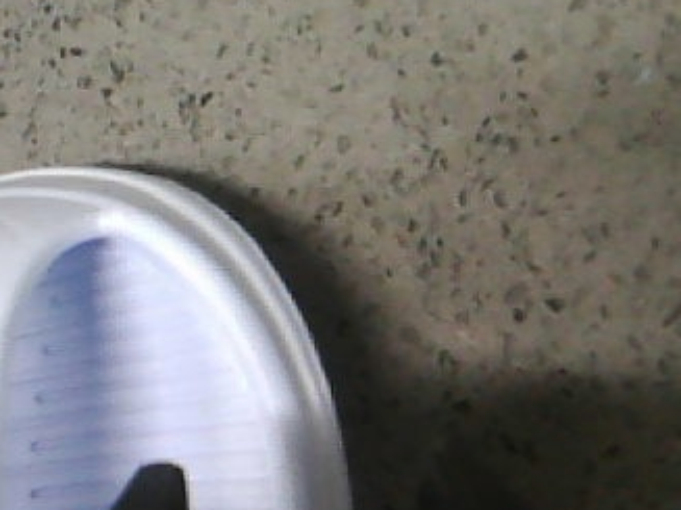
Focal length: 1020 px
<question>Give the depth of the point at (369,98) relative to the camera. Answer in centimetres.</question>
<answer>It's about 17.6 centimetres away.</answer>
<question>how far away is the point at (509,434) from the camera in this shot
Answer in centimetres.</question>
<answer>About 15.8 centimetres from the camera.</answer>
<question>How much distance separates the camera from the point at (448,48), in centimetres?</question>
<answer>Estimated at 17.2 centimetres.</answer>
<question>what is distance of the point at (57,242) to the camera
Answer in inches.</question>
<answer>About 6.4 inches from the camera.</answer>
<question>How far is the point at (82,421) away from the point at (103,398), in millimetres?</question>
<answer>Approximately 5 millimetres.</answer>
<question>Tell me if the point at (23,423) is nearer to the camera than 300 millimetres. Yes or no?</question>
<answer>yes</answer>
